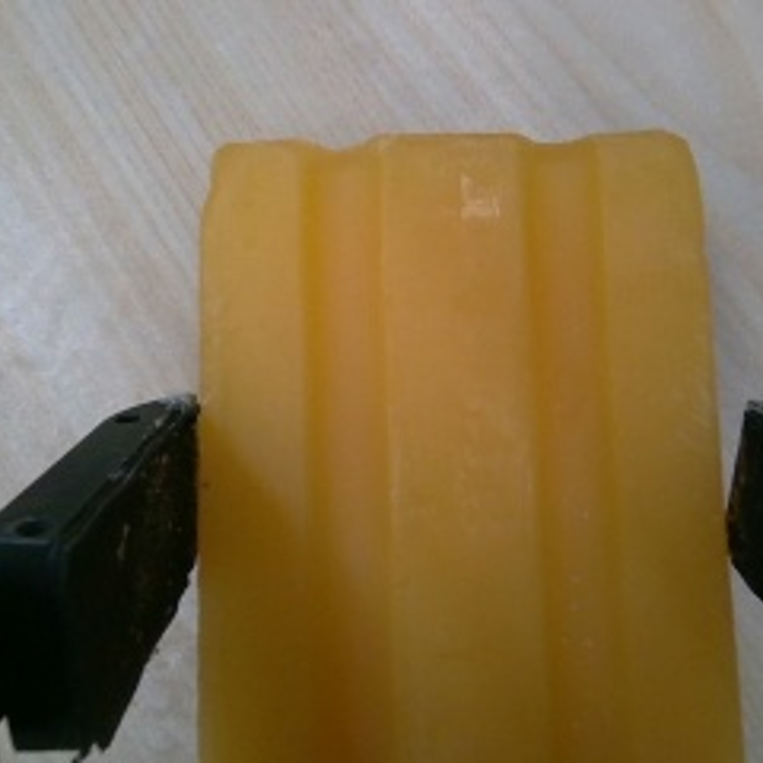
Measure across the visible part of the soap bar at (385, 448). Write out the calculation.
True size ≈ 6.0 cm
Edges: (201, 448), (716, 448)
Apparent size = 716 − 201 = 515 px
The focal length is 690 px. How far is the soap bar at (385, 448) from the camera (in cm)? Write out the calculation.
Depth = focal length × true size / apparent size = 690 × 6.0 / 515 = 8.0 cm
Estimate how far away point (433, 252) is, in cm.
8.0
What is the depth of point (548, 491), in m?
0.079
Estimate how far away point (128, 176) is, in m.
0.128
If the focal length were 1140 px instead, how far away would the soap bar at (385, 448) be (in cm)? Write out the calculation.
Depth = focal length × true size / apparent size = 1140 × 6.0 / 515 = 13.3 cm
